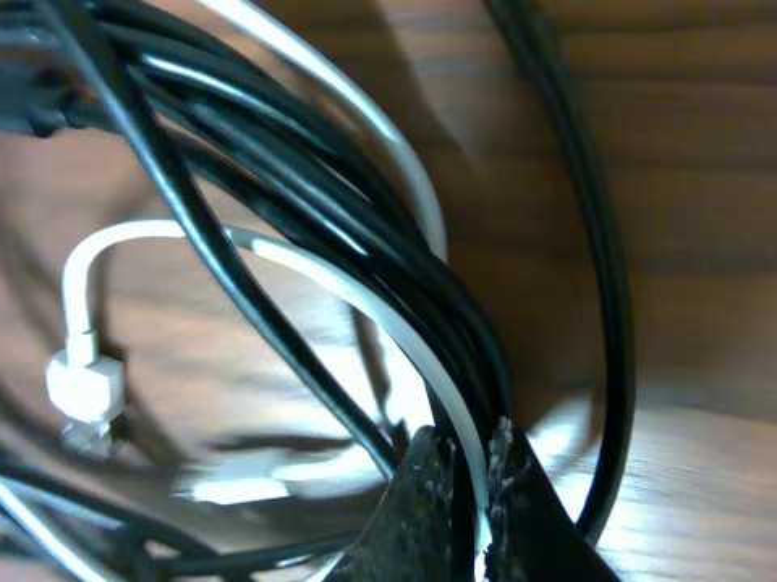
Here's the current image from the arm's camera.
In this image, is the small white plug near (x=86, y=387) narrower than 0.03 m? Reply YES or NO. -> YES
